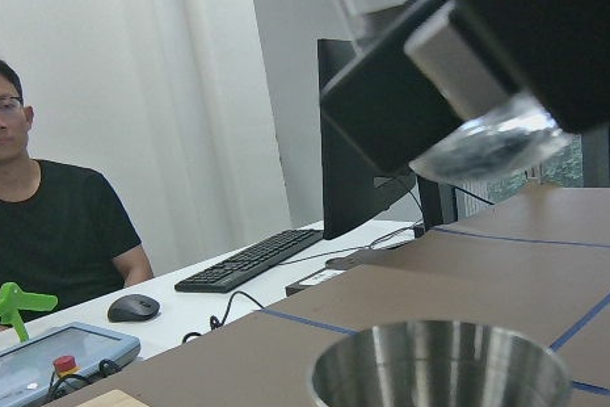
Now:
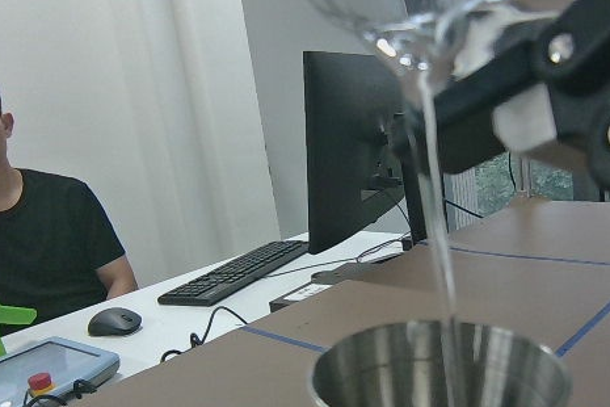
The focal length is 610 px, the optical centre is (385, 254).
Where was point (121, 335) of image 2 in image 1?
[140, 320]
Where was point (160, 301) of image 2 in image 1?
[177, 288]
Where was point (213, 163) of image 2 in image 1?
[225, 154]
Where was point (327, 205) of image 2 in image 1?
[341, 191]
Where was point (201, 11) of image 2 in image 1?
[212, 2]
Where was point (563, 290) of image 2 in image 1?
[575, 272]
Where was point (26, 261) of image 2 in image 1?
[45, 250]
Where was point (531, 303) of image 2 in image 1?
[544, 285]
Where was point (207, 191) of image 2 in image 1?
[220, 181]
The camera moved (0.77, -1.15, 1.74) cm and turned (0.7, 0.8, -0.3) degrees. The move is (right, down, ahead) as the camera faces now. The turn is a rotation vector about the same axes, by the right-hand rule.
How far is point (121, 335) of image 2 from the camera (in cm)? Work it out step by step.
In image 1: (140, 320)
Lens distortion: small
Corrected for the turn = (140, 320) rotated by (-0.7, -0.8, 0.3) degrees = (129, 327)
Parallax in x = 129 - 121 = 8 px, too small to triangulate
Depth ≈ 113.2 cm
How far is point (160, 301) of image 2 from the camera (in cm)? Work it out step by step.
In image 1: (177, 288)
Lens distortion: small
Corrected for the turn = (177, 288) rotated by (-0.7, -0.8, 0.3) degrees = (167, 295)
Parallax in x = 167 - 160 = 7 px, too small to triangulate
Depth ≈ 129.2 cm
